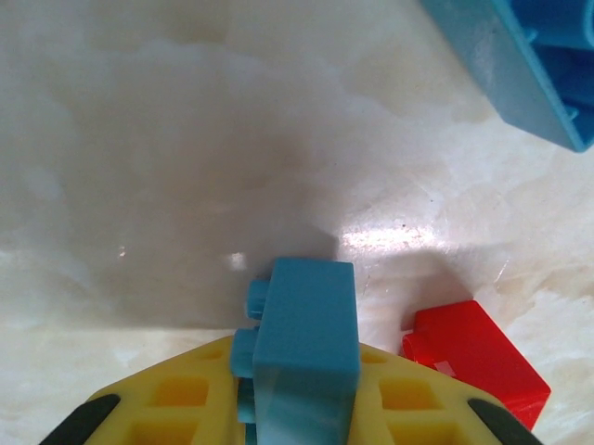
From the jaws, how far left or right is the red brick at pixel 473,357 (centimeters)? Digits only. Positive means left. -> -4.7
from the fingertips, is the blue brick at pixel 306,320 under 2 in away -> yep
